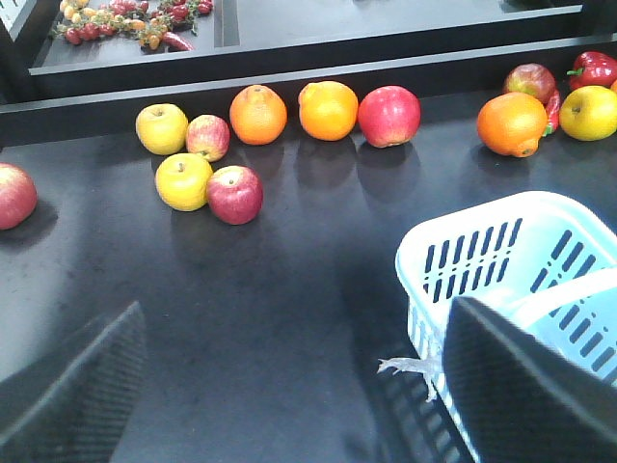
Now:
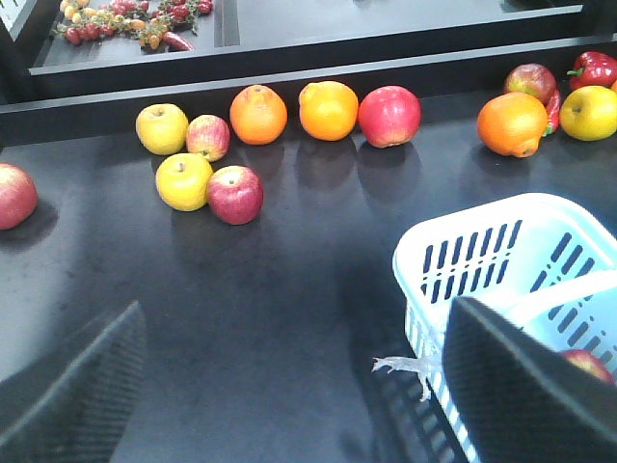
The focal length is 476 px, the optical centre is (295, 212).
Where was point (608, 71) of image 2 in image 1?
[608, 71]
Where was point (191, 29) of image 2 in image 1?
[191, 29]
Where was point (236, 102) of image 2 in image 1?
[236, 102]
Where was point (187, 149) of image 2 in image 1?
[187, 150]
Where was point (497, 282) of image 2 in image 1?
[498, 280]
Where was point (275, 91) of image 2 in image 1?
[274, 91]
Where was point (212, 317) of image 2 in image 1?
[212, 317]
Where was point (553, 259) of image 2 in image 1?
[554, 257]
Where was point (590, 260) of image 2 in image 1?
[591, 258]
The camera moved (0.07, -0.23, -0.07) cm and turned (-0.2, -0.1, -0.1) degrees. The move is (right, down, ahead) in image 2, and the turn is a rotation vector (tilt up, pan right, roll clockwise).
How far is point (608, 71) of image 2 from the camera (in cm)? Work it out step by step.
In image 1: (608, 71)
Lens distortion: small
Corrected for the turn = (608, 71) rotated by (0.2, 0.1, 0.1) degrees = (610, 70)
Shift in x = 610 − 608 = 2 px, too small to triangulate
Depth by eye ≈ 74.1 cm
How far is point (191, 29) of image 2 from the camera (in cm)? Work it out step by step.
In image 1: (191, 29)
Lens distortion: small
Corrected for the turn = (191, 29) rotated by (0.2, 0.1, 0.1) degrees = (192, 27)
Shift in y = 27 − 29 = -2 px, too small to triangulate
Depth by eye ≈ 104.8 cm
